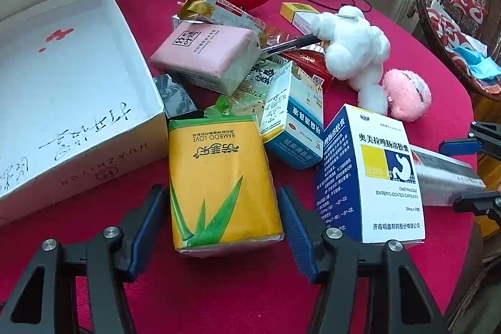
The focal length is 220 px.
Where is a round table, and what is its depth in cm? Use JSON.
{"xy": [224, 316], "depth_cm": 8.8}
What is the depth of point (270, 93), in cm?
15.7
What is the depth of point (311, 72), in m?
0.187
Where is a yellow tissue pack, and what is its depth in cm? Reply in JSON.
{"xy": [219, 182], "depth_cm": 10.4}
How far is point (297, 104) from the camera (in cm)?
13.4
